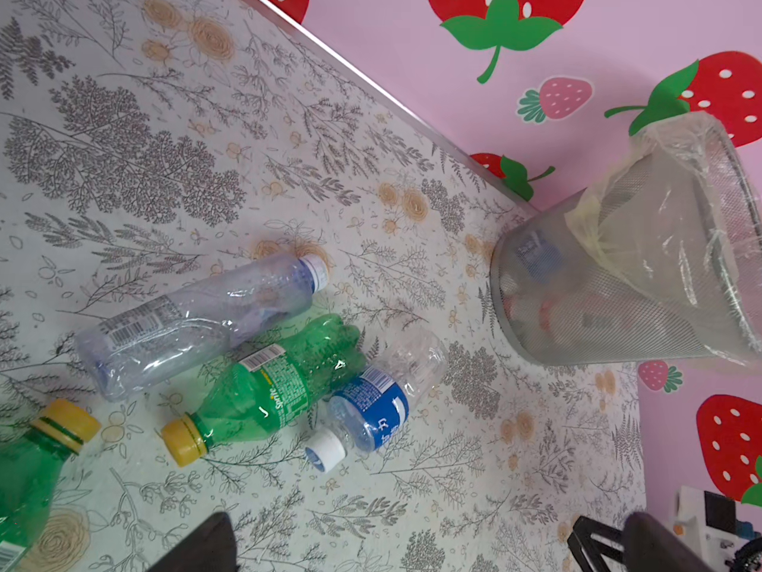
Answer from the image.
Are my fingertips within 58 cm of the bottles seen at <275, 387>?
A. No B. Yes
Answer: B
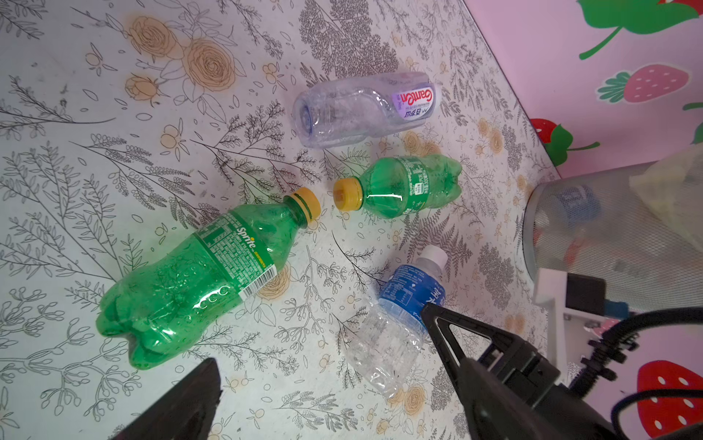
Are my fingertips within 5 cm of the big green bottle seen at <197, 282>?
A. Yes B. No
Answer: B
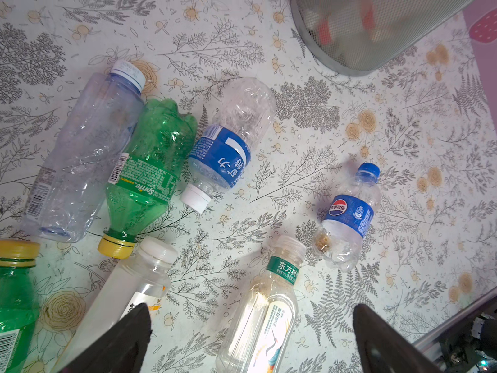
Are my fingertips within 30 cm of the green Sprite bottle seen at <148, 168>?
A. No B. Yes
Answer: B
